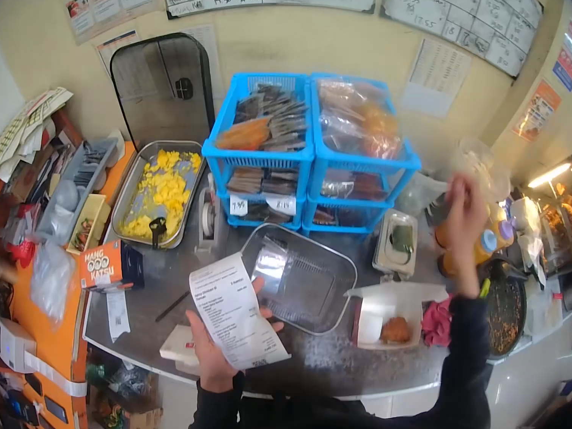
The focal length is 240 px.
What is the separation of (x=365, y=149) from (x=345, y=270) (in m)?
0.339

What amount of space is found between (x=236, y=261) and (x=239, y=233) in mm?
369

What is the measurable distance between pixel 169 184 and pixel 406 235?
0.726 m

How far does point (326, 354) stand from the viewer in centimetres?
51.3

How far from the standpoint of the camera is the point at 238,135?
0.372 metres

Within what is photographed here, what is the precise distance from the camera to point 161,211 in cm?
66.1

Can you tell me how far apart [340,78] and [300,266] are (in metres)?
0.485

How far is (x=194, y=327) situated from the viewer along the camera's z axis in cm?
24.2

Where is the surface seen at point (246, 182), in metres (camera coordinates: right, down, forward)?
(-0.093, -0.074, 0.540)

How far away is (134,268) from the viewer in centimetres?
54.2

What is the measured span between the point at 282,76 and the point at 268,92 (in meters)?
0.073

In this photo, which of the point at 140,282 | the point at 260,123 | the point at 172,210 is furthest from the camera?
the point at 172,210

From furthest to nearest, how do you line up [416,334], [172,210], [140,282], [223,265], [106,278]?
[172,210]
[140,282]
[416,334]
[106,278]
[223,265]

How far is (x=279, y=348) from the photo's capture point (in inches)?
10.96

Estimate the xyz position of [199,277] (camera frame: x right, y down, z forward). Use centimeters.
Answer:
(-11.5, 8.4, 28.9)

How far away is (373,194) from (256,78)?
0.417m

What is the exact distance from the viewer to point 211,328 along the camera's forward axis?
264 mm

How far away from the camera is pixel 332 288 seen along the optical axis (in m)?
0.590

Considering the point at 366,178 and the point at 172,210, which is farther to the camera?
the point at 172,210

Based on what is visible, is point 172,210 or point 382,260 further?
point 172,210

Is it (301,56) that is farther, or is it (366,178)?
(301,56)

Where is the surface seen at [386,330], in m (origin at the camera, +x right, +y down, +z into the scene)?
(0.256, 0.296, 0.506)

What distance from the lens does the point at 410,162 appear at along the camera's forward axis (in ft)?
1.264
